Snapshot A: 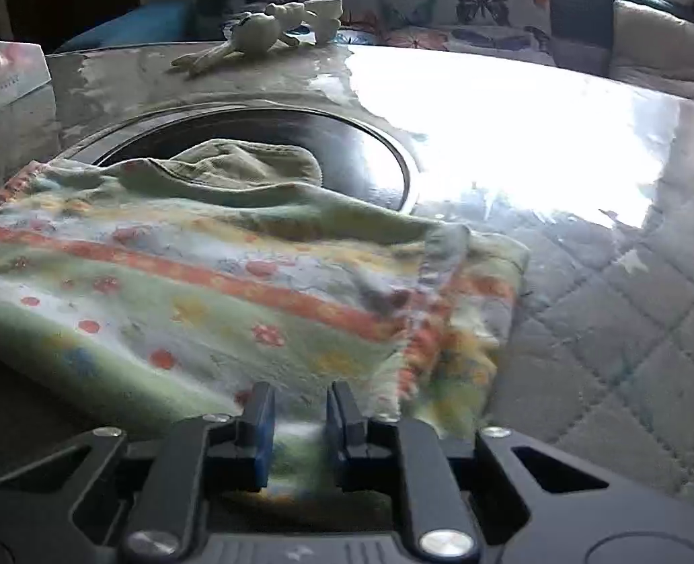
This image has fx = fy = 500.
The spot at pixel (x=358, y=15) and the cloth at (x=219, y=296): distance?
65.1 inches
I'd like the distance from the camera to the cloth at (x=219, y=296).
8.1 inches
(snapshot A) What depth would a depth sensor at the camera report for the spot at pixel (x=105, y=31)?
50.9 inches
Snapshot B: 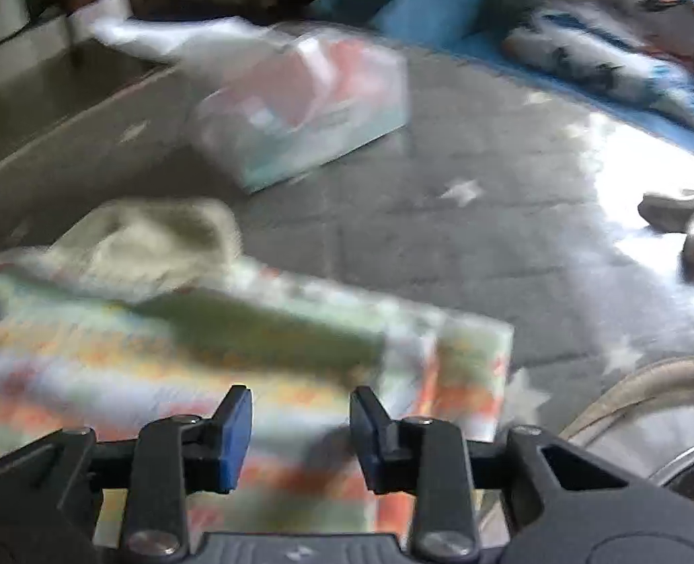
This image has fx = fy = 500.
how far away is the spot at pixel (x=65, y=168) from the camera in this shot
13.1 inches
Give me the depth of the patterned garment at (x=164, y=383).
7.2 inches
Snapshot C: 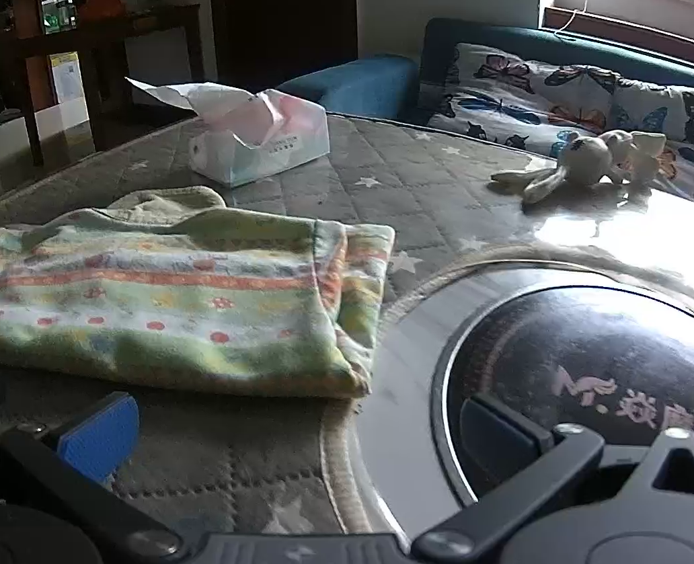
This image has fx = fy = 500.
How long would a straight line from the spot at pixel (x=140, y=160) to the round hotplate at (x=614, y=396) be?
20.5 inches
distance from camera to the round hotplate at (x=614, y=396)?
9.6 inches
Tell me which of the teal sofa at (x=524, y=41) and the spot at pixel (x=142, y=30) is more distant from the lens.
the spot at pixel (x=142, y=30)
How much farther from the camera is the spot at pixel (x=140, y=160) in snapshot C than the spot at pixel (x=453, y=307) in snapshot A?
12.7 inches
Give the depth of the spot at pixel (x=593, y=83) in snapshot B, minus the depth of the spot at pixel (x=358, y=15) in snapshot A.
-17.6 inches
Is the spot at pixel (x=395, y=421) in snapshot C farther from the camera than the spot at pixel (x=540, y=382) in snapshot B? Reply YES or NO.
YES
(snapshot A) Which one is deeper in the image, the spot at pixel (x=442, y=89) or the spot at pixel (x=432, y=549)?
the spot at pixel (x=442, y=89)
